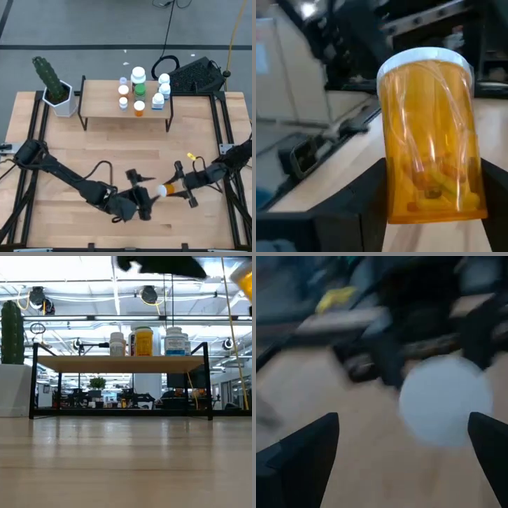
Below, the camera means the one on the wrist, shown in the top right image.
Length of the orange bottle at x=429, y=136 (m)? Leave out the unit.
0.068
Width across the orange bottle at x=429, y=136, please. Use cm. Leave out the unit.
3.7
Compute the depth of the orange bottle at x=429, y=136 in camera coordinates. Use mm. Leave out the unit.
86
